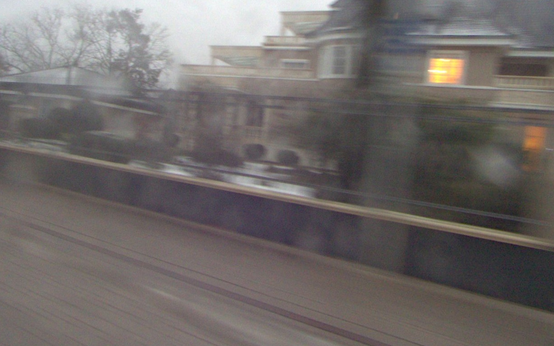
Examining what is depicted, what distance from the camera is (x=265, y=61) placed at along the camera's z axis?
31417 mm

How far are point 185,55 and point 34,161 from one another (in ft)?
75.3

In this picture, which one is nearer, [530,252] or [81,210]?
[530,252]

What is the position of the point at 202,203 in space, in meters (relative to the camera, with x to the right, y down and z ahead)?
(-1.19, 0.46, 6.93)

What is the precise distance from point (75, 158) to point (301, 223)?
4.66 metres

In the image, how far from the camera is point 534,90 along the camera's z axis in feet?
78.9

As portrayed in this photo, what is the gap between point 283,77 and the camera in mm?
28342

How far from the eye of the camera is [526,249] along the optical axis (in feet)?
17.1

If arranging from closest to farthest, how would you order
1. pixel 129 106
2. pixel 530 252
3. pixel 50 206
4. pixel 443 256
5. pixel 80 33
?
pixel 530 252, pixel 443 256, pixel 50 206, pixel 129 106, pixel 80 33

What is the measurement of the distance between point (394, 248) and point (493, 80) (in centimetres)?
2212

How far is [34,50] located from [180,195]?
5529 centimetres

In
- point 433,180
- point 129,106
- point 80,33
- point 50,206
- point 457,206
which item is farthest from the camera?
point 80,33

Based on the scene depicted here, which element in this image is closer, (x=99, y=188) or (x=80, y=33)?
(x=99, y=188)

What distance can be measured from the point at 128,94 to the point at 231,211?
9.80 ft

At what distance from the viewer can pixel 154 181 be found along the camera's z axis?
7.37m

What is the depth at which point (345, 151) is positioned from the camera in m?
7.13

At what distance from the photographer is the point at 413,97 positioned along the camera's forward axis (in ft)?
17.8

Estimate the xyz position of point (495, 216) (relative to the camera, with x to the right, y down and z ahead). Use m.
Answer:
(2.71, 0.51, 5.95)

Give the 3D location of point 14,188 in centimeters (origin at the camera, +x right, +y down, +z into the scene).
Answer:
(-478, 29, 763)

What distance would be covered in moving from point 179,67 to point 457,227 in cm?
2772

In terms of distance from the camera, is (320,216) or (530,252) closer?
(530,252)

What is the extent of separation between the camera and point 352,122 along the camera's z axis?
701cm

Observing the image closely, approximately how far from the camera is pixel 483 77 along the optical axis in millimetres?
24848
